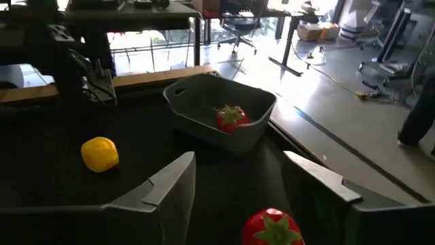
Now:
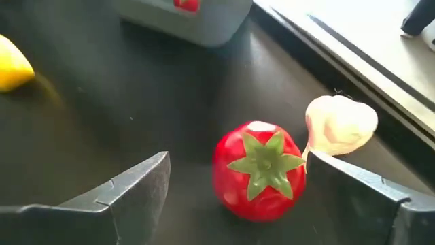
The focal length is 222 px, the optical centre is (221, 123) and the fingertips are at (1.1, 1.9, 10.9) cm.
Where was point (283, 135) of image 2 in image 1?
[287, 217]
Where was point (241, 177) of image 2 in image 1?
[262, 243]
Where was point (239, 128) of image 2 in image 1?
[260, 212]
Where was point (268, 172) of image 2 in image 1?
[279, 241]
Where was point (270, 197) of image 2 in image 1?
out of view
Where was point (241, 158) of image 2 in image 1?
[262, 231]
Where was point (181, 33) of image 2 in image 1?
[218, 142]
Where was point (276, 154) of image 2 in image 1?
[284, 230]
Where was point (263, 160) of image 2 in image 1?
[276, 233]
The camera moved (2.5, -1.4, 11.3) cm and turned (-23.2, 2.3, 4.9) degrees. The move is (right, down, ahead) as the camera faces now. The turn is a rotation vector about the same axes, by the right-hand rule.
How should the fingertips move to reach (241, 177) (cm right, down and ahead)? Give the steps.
Match in image 1: (262, 243)
Lens distortion: small
With the camera's turn undone = (262, 243) rotated by (23.2, -2.3, -4.9) degrees = (254, 140)
Shift in y = 140 - 177 = -37 px
Pixels from centre = 140 - 123 = 17 px
Depth = (focal length · move down - pixels from centre · move ahead) / shift = (222 · (-1.4) - 17 · 11.3) / (-37) = (-310.8 - 192.1) / (-37) = -502.9 / (-37) = 13.6 cm
Right of the camera = (x - centre x) · depth / focal length = (241 - 221) · 13.6 / 222 = 1.2 cm
Down from the camera = (y - centre y) · depth / focal length = (177 - 123) · 13.6 / 222 = 3.3 cm
Offset = (right, down, depth) - fingertips = (1.2, 3.3, 13.6) - (1.1, 1.9, 10.9) = (0.1, 1.4, 2.7) cm
Between the fingers? no
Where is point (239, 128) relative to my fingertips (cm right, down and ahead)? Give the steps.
Match in image 1: (260, 212)
Lens distortion: small
With the camera's turn undone = (260, 212) rotated by (23.2, -2.3, -4.9) degrees = (252, 115)
Shift in x = 252 - 239 = 13 px
Pixels from centre = 252 - 221 = 31 px
Depth = (focal length · move right - pixels from centre · move ahead) / shift = (222 · 2.5 - 31 · 11.3) / 13 = (555 - 350.3) / 13 = 204.7 / 13 = 15.7 cm
Right of the camera = (x - centre x) · depth / focal length = (239 - 221) · 15.7 / 222 = 1.3 cm
Down from the camera = (y - centre y) · depth / focal length = (128 - 123) · 15.7 / 222 = 0.4 cm
Offset = (right, down, depth) - fingertips = (1.3, 0.4, 15.7) - (1.1, 1.9, 10.9) = (0.2, -1.5, 4.8) cm
Between the fingers? no
